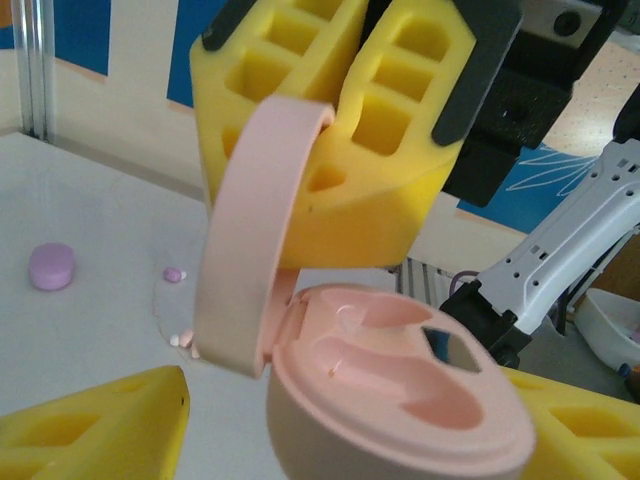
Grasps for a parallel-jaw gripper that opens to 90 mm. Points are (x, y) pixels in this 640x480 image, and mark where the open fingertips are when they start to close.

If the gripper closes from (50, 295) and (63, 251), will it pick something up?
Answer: Yes

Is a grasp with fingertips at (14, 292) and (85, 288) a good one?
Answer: No

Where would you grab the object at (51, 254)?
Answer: [[18, 273], [84, 270]]

